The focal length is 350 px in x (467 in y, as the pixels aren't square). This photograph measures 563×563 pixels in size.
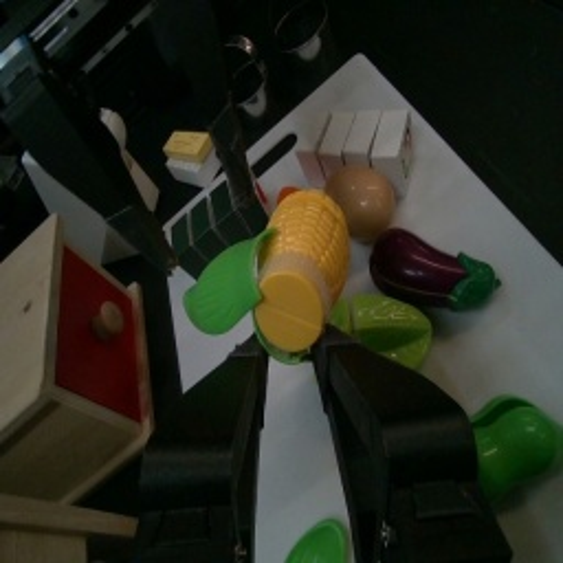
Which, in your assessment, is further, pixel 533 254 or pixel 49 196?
pixel 49 196

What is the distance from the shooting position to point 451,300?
21.4cm

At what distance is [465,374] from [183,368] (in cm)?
23.2

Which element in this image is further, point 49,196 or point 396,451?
point 49,196

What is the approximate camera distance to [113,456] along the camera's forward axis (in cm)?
29.9

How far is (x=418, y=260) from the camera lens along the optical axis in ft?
0.72

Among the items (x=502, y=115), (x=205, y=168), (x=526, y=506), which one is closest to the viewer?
(x=526, y=506)

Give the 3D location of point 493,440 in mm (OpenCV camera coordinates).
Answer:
(107, 60, 173)

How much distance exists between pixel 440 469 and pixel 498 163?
0.816 ft

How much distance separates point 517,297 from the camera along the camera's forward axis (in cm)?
22.0

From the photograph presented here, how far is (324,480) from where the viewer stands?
231 millimetres

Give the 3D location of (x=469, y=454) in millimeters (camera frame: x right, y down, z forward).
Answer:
(39, 27, 71)

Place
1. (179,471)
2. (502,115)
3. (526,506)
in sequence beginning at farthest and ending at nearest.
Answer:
(502,115), (526,506), (179,471)

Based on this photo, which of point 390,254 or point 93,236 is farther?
point 93,236

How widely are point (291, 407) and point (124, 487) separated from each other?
164mm

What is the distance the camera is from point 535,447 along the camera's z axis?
166 mm

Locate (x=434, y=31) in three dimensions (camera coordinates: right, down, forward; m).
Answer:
(0.150, -0.187, 0.338)

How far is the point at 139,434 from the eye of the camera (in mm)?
297

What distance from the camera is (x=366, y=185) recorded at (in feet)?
0.85

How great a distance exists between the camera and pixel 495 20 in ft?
1.01

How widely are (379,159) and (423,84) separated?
10.6 centimetres

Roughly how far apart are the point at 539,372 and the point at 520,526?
0.07m

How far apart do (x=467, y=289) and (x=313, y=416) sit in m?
0.12
